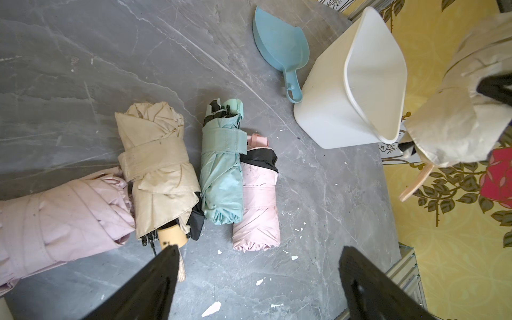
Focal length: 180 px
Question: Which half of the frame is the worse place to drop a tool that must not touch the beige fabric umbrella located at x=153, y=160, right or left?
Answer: left

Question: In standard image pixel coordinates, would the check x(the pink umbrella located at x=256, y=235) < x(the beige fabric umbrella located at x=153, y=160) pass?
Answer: no

